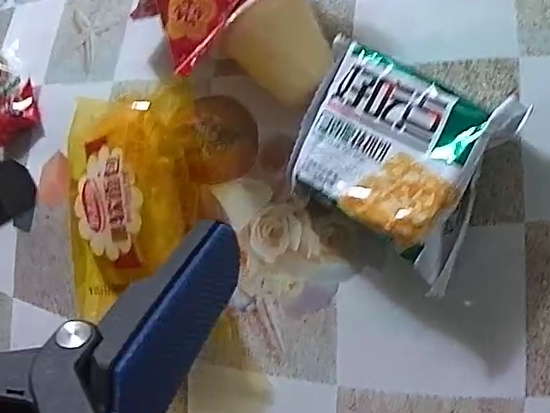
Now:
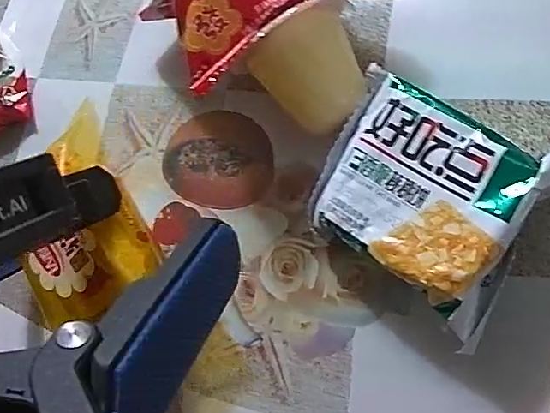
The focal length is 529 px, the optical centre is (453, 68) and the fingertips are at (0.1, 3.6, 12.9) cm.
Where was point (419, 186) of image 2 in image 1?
[381, 141]
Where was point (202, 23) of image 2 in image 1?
[181, 13]
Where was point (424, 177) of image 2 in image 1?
[385, 132]
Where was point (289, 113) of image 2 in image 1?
[265, 88]
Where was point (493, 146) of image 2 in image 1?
[445, 99]
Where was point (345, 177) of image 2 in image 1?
[316, 139]
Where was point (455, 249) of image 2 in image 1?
[415, 195]
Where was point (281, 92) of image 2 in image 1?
[257, 70]
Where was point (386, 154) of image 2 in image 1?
[351, 115]
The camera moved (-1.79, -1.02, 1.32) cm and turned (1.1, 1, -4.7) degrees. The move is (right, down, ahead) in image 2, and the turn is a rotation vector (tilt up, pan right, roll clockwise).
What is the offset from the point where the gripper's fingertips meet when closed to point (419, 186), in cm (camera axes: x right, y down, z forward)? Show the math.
Match in image 1: (381, 141)
Lens distortion: small
With the camera's turn undone = (381, 141) rotated by (-1.1, -1, 4.7) degrees = (365, 145)
Parallax in x = 365 − 419 = -54 px
Pixels from centre = 365 − 453 = -88 px
Depth = (focal length × move right − pixels from centre × move ahead) ÷ parallax = (529 × (-1.79) − (-88) × 1.32) ÷ (-54) = (-946.91 − (-116.16)) ÷ (-54) = -830.75 ÷ (-54) = 15.4 cm
Right of the camera = (x − centre x) × depth ÷ focal length = (419 − 453) × 15.4 ÷ 529 = -1.0 cm
Down from the camera = (y − centre y) × depth ÷ focal length = (186 − 68) × 15.4 ÷ 529 = 3.4 cm
From the fingertips = (right, down, depth) − fingertips = (-1.0, 3.4, 15.4) − (0.1, 3.6, 12.9) = (-1.1, -0.2, 2.5) cm
Between the fingers? no
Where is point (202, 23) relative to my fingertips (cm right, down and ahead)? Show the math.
Match in image 1: (181, 13)
Lens distortion: too large to triangulate
Depth by eye ≈ 16.1 cm
Right of the camera ≈ -8.3 cm
Down from the camera ≈ -1.5 cm
From the fingertips = (right, down, depth) − fingertips = (-8.3, -1.5, 16.1) − (0.1, 3.6, 12.9) = (-8.4, -5.1, 3.2) cm
Between the fingers? no
